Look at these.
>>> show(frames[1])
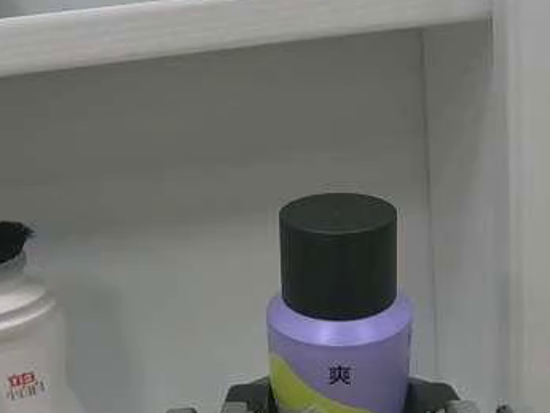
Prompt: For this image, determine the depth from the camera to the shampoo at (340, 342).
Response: ~7.1 in

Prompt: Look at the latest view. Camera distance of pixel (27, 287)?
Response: ~10.2 in

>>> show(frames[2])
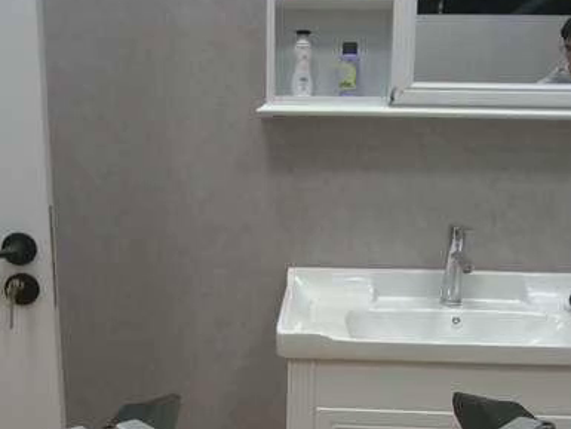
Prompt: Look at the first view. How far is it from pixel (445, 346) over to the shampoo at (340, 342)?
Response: ~6.9 in

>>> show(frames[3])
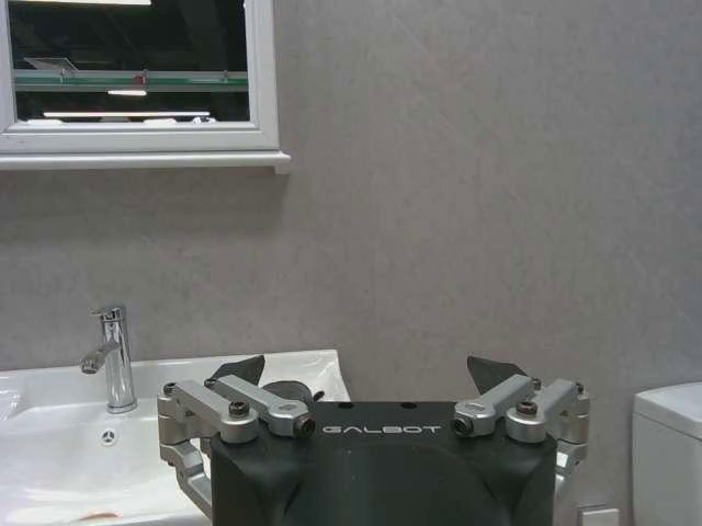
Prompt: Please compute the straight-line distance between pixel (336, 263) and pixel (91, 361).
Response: ~18.6 in

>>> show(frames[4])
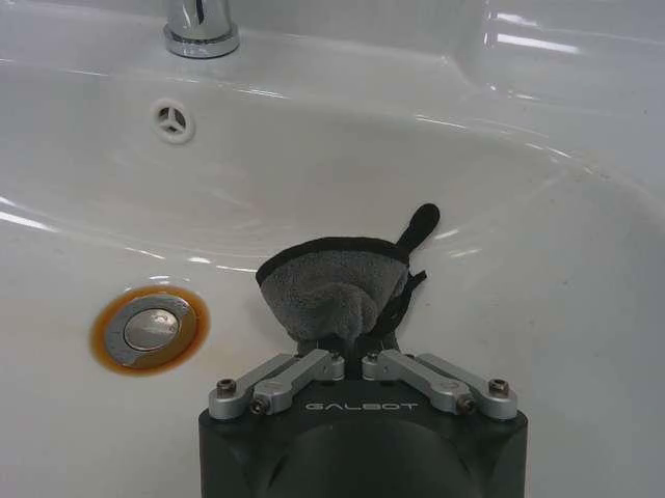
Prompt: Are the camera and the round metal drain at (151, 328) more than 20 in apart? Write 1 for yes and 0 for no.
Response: 0

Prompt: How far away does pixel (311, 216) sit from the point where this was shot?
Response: ~10.9 in

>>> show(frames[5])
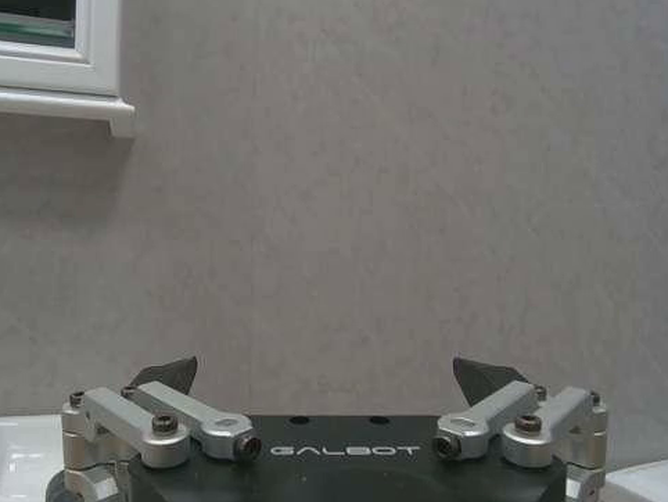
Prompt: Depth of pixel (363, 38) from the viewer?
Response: ~33.1 in

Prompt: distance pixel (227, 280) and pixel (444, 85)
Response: ~18.5 in

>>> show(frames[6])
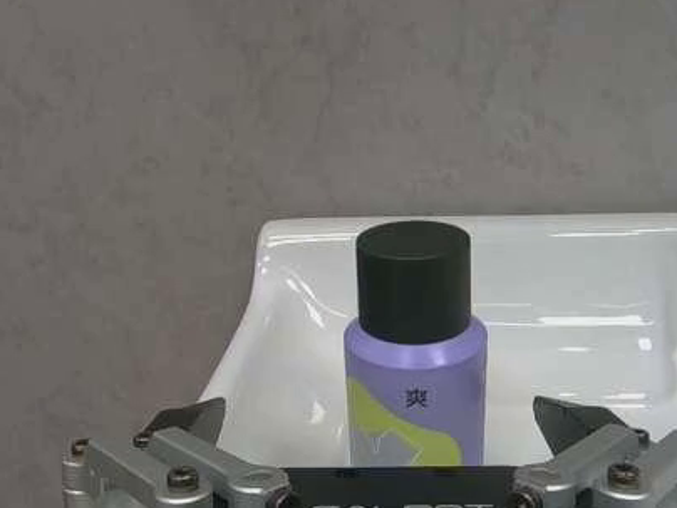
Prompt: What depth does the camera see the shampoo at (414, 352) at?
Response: ~7.4 in

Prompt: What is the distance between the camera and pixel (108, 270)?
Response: ~16.6 in

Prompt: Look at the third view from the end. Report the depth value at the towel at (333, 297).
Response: ~8.0 in

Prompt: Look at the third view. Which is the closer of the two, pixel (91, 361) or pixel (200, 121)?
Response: Pixel (91, 361)

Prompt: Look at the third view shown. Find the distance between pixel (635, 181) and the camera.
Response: ~38.5 in

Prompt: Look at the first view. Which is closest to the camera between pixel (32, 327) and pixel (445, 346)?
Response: Pixel (32, 327)

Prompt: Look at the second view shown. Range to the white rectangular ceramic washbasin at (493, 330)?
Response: ~52.6 in

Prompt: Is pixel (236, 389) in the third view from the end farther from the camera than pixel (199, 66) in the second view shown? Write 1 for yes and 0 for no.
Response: 0

